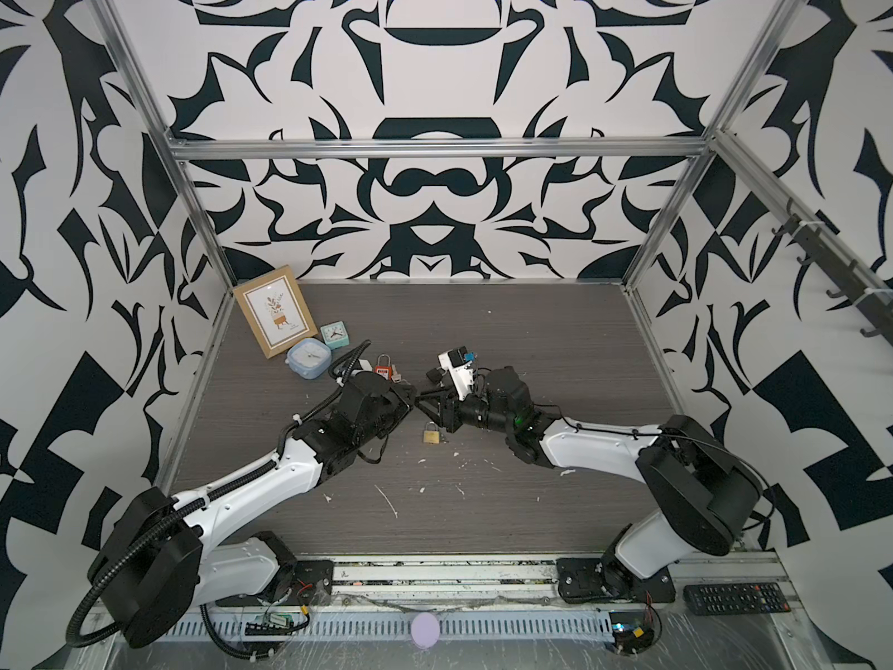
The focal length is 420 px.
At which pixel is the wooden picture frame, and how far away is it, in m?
(278, 314), 1.048 m
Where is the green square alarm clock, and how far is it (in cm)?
(335, 335), 109.1 cm
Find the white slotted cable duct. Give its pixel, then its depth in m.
(488, 626), 0.721 m
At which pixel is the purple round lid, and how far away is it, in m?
(425, 629), 0.637 m
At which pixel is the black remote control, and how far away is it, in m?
(753, 597), 0.734 m
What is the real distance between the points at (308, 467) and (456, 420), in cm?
30.2
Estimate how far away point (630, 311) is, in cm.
121.6
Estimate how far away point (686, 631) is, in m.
0.715
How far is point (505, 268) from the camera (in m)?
1.262
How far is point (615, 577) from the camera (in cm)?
65.8
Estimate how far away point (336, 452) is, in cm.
59.4
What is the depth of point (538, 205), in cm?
110.4
